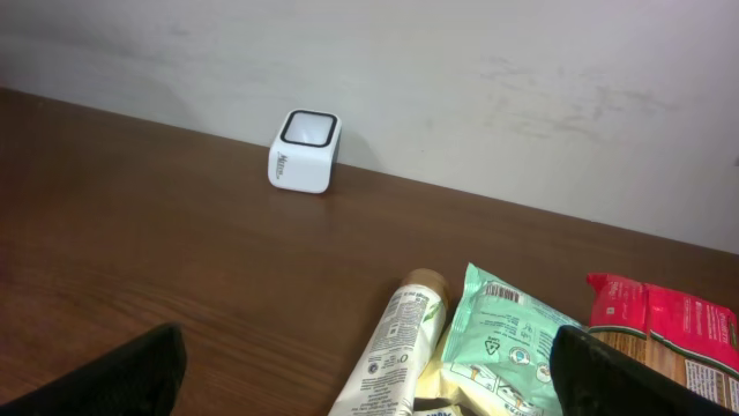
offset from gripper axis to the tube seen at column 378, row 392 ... right 7mm, down 138mm
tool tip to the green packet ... 189mm
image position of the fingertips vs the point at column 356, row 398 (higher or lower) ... higher
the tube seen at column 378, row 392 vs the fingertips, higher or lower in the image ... lower
